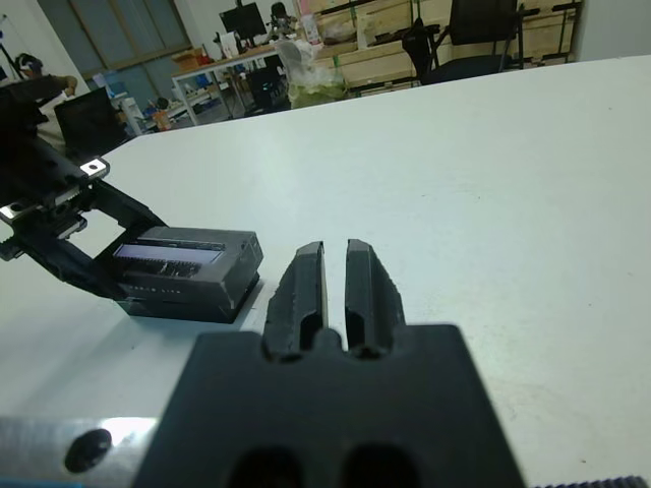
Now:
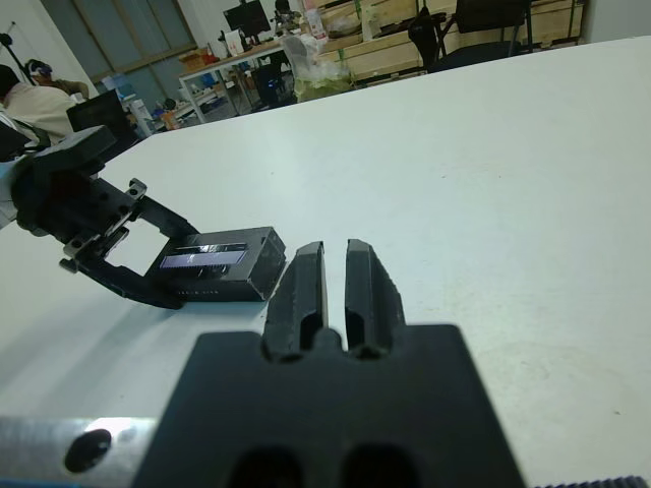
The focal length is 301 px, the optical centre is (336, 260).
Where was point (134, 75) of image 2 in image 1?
[127, 73]
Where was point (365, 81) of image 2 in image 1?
[359, 89]
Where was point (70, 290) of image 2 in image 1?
[39, 299]
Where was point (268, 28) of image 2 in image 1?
[263, 32]
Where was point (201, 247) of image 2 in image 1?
moved
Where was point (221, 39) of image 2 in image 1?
[216, 40]
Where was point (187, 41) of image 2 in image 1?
[182, 41]
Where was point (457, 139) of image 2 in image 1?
[441, 156]
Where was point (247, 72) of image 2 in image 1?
[242, 74]
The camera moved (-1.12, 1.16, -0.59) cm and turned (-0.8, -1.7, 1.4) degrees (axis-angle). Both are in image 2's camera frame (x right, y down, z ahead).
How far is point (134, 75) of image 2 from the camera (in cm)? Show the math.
Match in image 1: (127, 73)
Lens distortion: small
Corrected for the turn = (127, 73) rotated by (0.8, 1.7, -1.4) degrees = (134, 76)
Disparity in y = 76 - 75 = 1 px, too small to triangulate
Depth by eye ≈ 379.7 cm
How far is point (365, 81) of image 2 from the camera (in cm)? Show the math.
Match in image 1: (359, 89)
Lens distortion: small
Corrected for the turn = (359, 89) rotated by (0.8, 1.7, -1.4) degrees = (364, 82)
Disparity in x = 364 - 365 = -1 px, too small to triangulate
Depth by eye ≈ 251.8 cm
